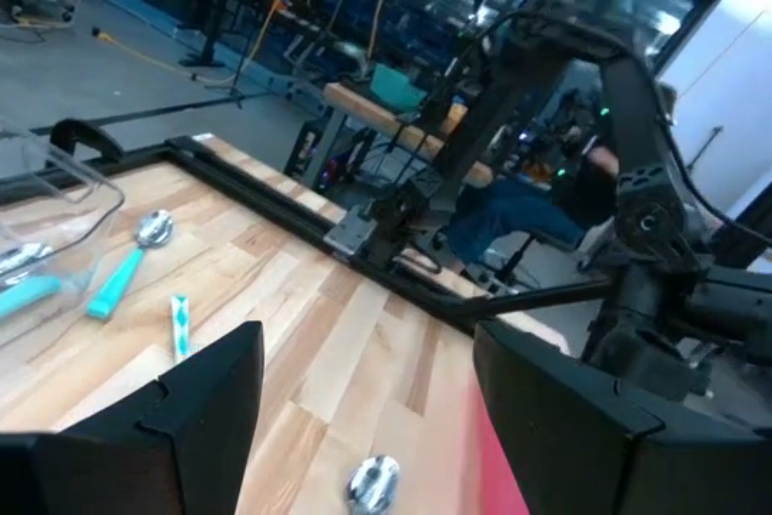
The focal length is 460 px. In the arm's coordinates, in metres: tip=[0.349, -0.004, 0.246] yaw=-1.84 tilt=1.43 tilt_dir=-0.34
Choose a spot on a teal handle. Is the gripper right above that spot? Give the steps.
Teal handle: at (39, 286)
Where the gripper would land: below the image
Gap right in the image ≈ -0.171 m
Gap up in the image ≈ 0.243 m
Image right, in the arm's axes = (cos(yaw), sin(yaw)) = (cos(-1.84), sin(-1.84)) = (-0.266, -0.964)
Image up, in the arm's axes = (-sin(yaw), cos(yaw)) = (0.964, -0.266)
Move = gap right * image right + gap up * image up = -0.171 * (-0.266, -0.964) + 0.243 * (0.964, -0.266) = (0.280, 0.100) m
New position = tip + move = (0.349, -0.004) + (0.280, 0.100) = (0.629, 0.096) m
Distance to move = sqrt(0.280^2 + 0.100^2) = 0.297 m
Lined up (within 0.02 m)? 0.297 >= 0.02, so no
